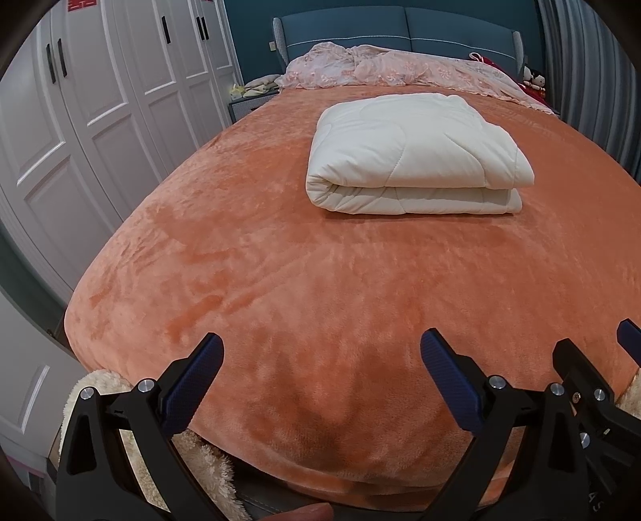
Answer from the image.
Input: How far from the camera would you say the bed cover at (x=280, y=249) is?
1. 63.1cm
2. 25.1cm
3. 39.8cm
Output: 2.
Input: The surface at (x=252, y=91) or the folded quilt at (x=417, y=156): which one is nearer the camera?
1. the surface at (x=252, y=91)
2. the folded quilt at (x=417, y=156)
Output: 2.
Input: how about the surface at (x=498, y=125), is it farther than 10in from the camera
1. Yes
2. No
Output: 1.
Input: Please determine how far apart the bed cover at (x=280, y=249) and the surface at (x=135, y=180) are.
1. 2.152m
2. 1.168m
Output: 2.
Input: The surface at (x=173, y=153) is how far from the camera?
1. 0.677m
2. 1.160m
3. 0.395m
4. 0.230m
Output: 2.
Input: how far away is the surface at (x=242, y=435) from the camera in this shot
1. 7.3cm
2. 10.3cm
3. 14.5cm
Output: 3.
